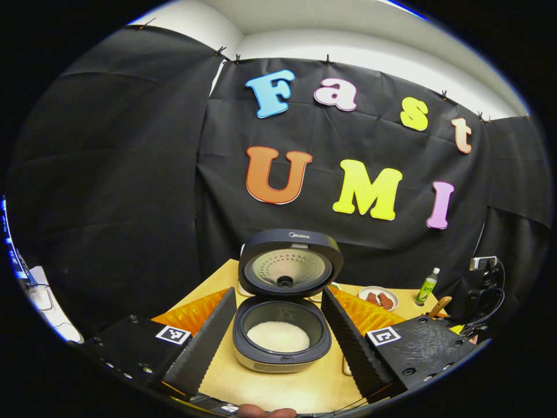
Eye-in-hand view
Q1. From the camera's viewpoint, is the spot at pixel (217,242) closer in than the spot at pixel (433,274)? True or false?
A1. false

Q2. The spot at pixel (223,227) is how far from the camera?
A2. 94.7 cm

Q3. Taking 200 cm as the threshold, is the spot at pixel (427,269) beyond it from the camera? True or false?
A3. false

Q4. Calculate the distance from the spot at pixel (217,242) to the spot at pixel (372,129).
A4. 105.2 cm

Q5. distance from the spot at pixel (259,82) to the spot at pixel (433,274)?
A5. 137.2 cm

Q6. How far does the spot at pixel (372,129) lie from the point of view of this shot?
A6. 76.1 cm

